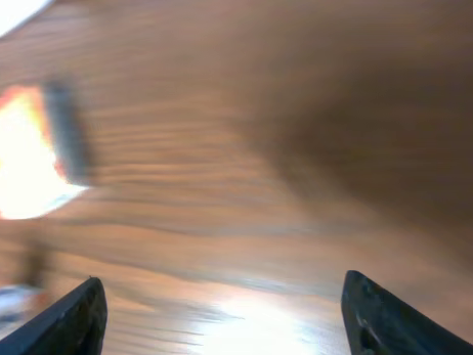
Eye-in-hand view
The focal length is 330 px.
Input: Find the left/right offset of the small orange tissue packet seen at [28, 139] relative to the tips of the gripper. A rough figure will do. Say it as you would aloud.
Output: left twelve centimetres
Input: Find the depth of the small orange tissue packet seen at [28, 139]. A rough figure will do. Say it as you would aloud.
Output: twenty-one centimetres
